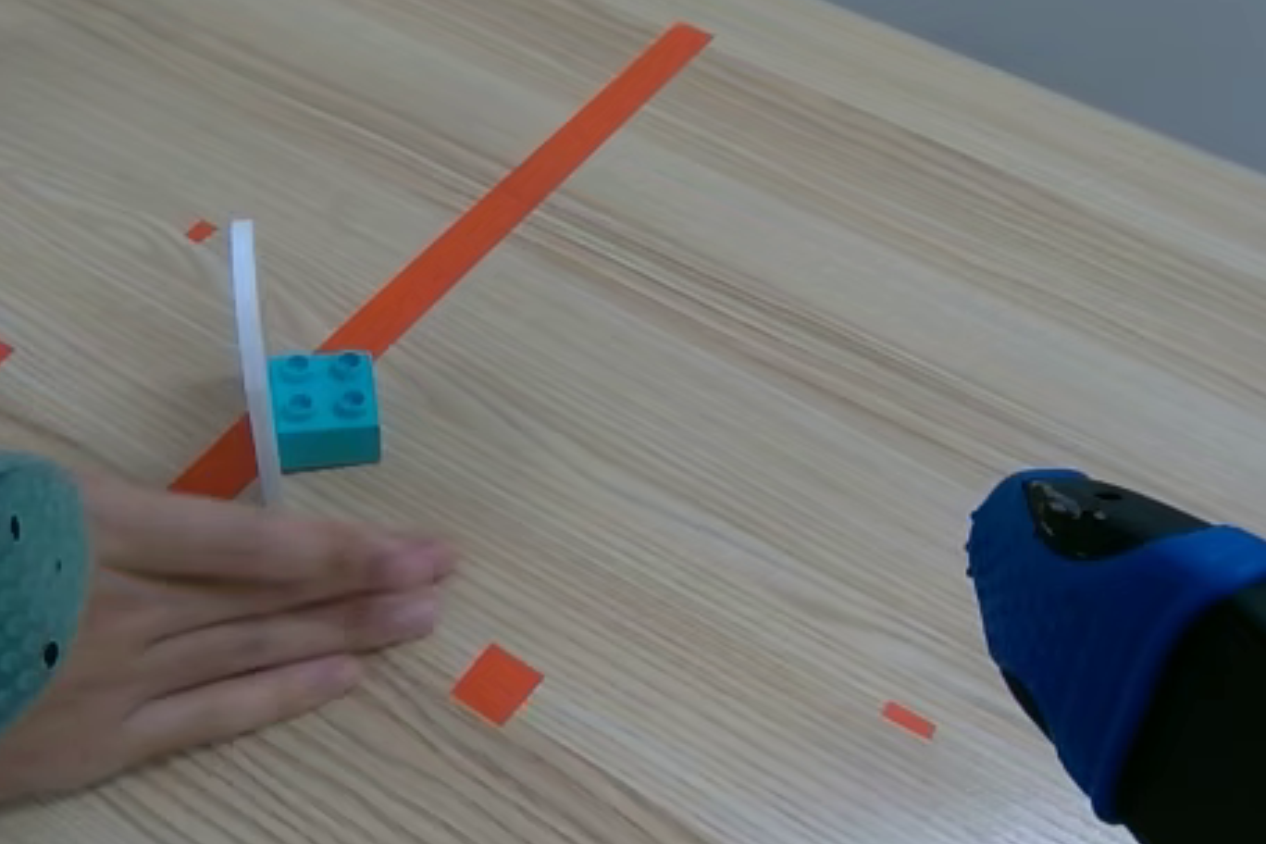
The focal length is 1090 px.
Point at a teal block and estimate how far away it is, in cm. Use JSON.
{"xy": [323, 392], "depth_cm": 34.6}
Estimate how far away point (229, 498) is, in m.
0.338
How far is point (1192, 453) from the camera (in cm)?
38.7
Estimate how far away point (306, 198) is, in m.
0.419
